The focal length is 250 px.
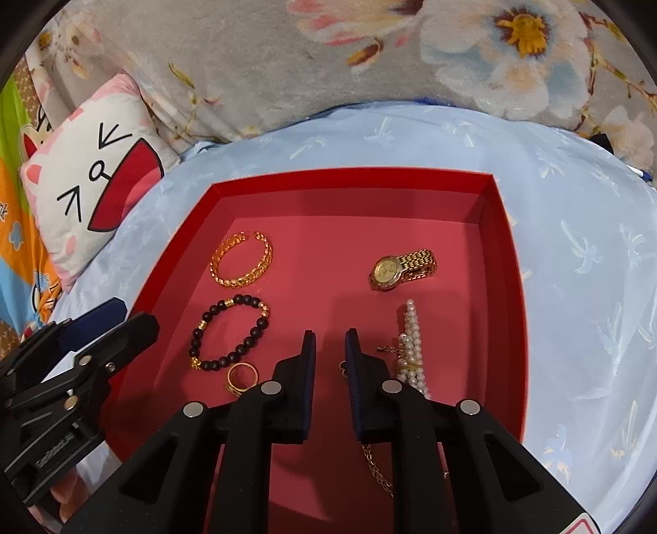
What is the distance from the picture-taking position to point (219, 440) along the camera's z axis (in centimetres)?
6.4

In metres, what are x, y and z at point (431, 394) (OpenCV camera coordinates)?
(0.056, 0.065, 0.121)

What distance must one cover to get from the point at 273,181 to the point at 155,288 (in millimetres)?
130

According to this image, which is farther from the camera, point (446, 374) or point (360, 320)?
point (360, 320)

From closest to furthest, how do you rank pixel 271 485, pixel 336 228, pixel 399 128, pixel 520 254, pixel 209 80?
pixel 271 485 → pixel 520 254 → pixel 336 228 → pixel 399 128 → pixel 209 80

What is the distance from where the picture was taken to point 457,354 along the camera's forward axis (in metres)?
0.129

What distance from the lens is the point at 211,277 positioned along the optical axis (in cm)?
21.0

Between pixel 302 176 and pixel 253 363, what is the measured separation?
0.462 feet

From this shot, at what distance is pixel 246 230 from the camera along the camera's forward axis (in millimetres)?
232

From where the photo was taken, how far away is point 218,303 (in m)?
0.184

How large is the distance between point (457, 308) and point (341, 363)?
3.12 inches

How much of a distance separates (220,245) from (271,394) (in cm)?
18.3

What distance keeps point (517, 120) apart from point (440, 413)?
35.2 centimetres

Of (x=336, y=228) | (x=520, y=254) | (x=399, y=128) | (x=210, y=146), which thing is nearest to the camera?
(x=520, y=254)

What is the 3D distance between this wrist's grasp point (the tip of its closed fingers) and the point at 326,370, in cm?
2.5

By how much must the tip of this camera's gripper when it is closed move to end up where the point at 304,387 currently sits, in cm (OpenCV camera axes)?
(-1.0, 0.2, -4.8)

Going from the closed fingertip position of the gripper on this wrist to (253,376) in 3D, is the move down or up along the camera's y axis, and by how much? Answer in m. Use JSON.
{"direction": "down", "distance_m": 0.029}

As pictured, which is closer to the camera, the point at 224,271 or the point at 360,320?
the point at 360,320

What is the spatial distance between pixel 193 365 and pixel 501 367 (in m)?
0.197

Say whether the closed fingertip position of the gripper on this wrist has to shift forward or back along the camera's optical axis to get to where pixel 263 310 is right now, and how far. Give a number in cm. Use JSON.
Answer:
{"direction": "forward", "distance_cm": 4.4}

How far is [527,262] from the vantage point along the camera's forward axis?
0.462 feet

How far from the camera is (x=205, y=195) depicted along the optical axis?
0.686ft

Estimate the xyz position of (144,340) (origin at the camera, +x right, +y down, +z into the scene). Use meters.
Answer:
(-0.096, 0.033, 0.102)

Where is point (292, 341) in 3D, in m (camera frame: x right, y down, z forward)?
(-0.024, 0.042, 0.160)

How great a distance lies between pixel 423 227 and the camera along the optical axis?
0.598ft

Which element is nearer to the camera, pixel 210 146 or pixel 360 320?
pixel 360 320

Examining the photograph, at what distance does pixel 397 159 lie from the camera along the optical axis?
0.694ft
